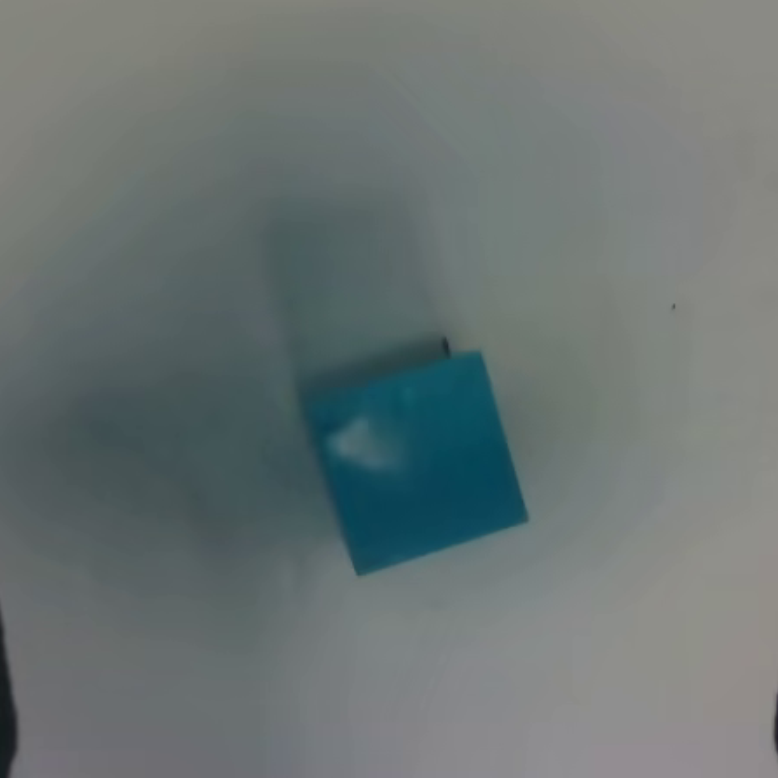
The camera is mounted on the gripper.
**Question:** How far is it from the fingertips to the blue block? (Unit: millimeters) Answer in JSON.
**Answer:** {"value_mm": 107}

